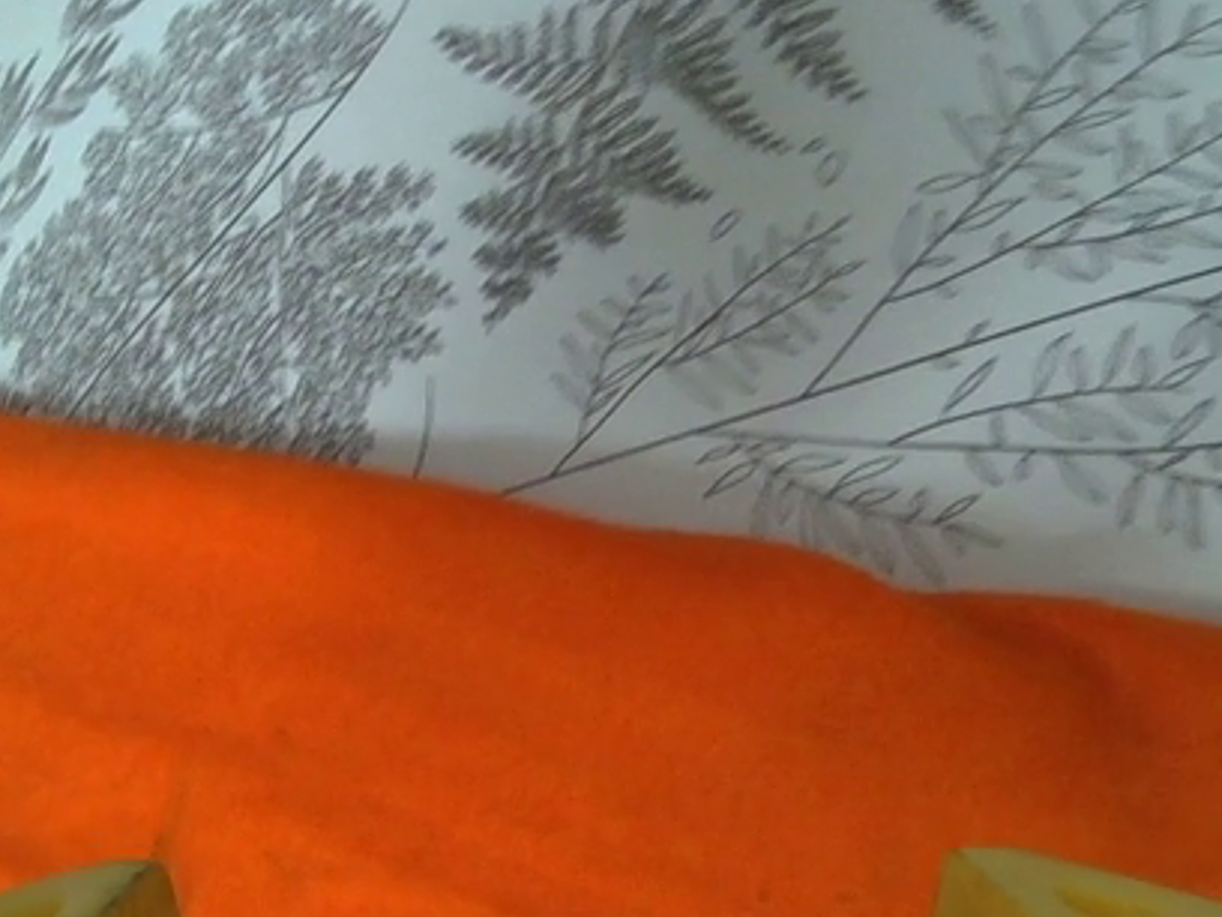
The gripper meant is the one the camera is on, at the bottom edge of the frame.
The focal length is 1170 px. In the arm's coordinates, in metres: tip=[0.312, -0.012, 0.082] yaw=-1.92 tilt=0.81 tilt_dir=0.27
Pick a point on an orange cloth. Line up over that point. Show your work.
Orange cloth: at (555, 822)
Spot straight below the gripper: (823, 822)
Offset right in the picture ≈ -0.039 m
Offset up in the picture ≈ -0.001 m
Picture right, in the arm's axes = (cos(yaw), sin(yaw)) = (cos(-1.92), sin(-1.92)) = (-0.342, -0.940)
Picture up, in the arm's axes = (-sin(yaw), cos(yaw)) = (0.940, -0.342)
Move = offset right × picture right + offset up × picture up = -0.039 × (-0.342, -0.940) + (-0.001) × (0.940, -0.342) = (0.012, 0.037) m
Goal = tip + move = (0.312, -0.012) + (0.012, 0.037) = (0.324, 0.025) m
Distance to move = √(0.012² + 0.037²) = 0.039 m
Lined up already (within 0.02 m)? 0.039 ≥ 0.02, so no
